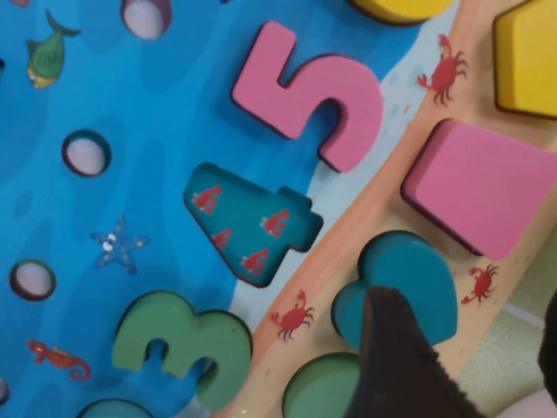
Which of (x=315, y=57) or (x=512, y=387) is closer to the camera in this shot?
(x=315, y=57)

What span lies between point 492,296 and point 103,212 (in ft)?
0.38

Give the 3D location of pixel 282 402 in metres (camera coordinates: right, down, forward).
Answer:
(0.001, 0.056, 0.159)

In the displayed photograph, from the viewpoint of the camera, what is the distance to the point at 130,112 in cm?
13.6

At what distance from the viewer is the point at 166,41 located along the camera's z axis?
0.436ft

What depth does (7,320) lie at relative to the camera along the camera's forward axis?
148 mm

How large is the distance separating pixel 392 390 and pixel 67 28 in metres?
0.11

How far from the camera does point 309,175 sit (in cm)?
14.3

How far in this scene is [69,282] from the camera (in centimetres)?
14.6

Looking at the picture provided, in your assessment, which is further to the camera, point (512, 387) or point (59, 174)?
point (512, 387)

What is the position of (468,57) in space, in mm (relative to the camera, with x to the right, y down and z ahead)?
(49, -41, 139)

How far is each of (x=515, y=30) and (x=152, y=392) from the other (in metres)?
0.14

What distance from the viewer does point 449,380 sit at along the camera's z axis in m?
0.08

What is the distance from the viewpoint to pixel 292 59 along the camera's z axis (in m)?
0.14

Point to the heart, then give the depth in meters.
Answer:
(409, 273), 0.145 meters

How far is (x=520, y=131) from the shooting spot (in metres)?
0.15

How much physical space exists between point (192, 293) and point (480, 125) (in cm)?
9.1
